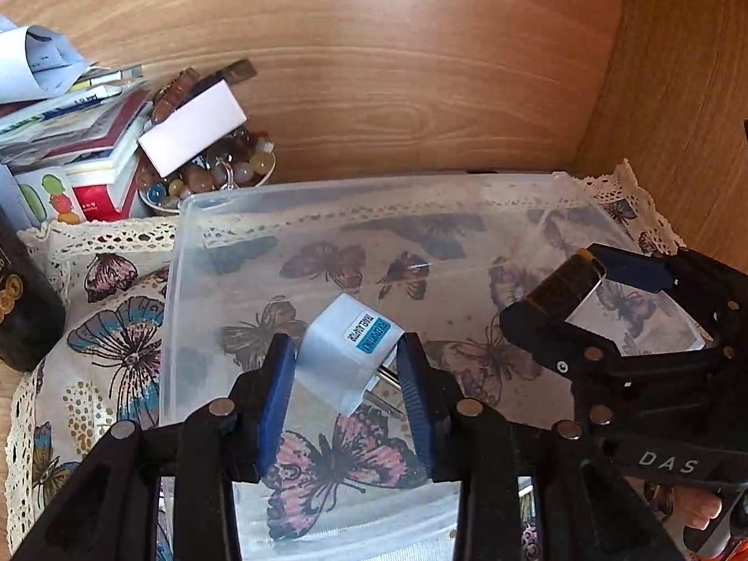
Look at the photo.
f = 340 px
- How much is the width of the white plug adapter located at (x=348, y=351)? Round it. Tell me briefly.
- Close to 3 cm.
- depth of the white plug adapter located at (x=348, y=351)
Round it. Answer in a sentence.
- That's 11 cm.
